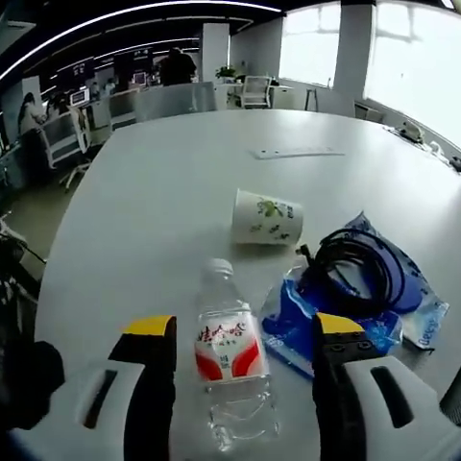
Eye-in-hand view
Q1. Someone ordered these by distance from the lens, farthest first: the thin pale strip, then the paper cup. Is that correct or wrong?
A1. Correct.

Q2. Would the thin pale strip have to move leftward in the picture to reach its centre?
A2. Yes.

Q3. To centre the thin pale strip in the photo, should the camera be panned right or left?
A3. Right.

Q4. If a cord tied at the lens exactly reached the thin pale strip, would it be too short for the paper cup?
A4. No.

